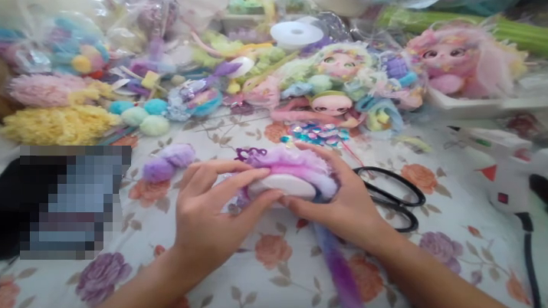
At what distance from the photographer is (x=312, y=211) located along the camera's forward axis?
0.232m

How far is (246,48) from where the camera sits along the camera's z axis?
0.381m

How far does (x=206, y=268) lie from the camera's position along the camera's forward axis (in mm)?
220

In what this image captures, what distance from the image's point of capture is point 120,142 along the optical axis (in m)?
0.338

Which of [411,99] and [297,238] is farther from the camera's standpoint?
[411,99]

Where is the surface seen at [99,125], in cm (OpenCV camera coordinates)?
(-24.0, -5.2, 31.2)

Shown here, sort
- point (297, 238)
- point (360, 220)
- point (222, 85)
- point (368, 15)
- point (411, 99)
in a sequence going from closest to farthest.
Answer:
1. point (360, 220)
2. point (297, 238)
3. point (411, 99)
4. point (222, 85)
5. point (368, 15)

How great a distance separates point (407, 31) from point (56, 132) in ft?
1.914

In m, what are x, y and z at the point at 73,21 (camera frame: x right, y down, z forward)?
(-0.307, -0.267, 0.317)

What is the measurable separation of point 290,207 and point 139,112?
273 mm

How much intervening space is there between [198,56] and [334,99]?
0.845ft

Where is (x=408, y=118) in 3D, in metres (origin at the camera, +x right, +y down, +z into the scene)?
(0.214, -0.078, 0.391)

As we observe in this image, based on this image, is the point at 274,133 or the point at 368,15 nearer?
the point at 274,133

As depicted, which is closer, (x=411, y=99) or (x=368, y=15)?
(x=411, y=99)

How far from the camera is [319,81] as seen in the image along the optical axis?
0.350 metres

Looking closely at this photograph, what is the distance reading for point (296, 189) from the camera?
0.246 m

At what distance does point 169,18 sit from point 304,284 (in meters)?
0.589

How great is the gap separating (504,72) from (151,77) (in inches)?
19.93

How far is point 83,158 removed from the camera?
0.282m

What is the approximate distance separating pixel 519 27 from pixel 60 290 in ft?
2.552

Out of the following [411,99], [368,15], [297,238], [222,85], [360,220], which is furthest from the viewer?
[368,15]

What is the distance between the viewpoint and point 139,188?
0.303 m

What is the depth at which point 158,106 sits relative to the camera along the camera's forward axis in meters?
0.344
